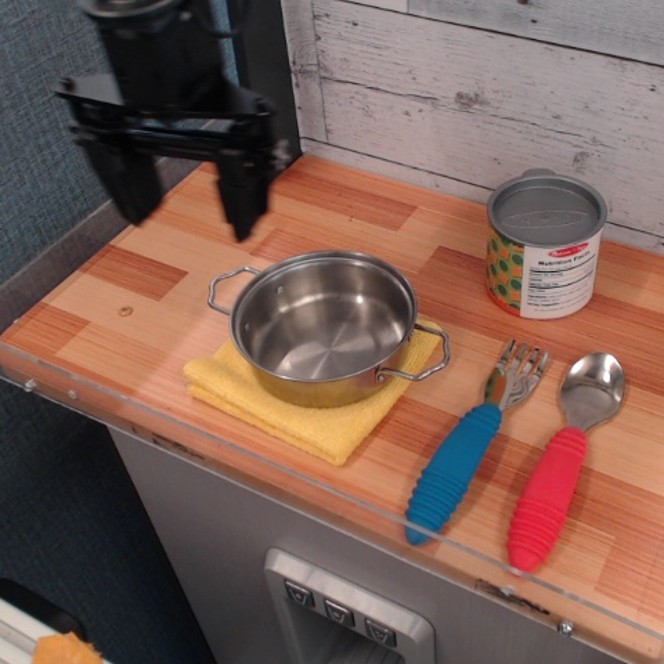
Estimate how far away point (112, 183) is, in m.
0.39
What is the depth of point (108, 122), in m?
0.38
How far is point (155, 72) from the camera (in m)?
0.34
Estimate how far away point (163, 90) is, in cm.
34.3
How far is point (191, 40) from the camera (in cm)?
34.8
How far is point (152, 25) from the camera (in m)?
0.32
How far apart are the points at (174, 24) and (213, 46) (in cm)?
3.3
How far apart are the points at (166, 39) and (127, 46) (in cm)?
1.6
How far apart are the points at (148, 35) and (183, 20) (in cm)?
2.0
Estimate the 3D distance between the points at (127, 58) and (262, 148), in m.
0.06
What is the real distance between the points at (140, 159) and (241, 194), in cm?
6.5
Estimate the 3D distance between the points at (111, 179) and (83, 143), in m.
0.02
